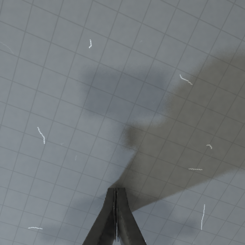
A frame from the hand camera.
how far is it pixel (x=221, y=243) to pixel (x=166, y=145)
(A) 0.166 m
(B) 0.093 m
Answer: (B) 0.093 m
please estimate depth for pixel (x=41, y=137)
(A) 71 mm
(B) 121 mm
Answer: (B) 121 mm
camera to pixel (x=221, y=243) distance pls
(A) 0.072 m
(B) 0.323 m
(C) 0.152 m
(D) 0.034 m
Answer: (C) 0.152 m
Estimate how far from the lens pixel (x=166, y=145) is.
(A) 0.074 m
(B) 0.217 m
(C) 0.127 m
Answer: (C) 0.127 m
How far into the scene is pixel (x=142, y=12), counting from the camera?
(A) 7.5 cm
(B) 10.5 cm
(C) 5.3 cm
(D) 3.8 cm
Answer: (B) 10.5 cm
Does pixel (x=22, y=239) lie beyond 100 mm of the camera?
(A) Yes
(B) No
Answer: (A) Yes
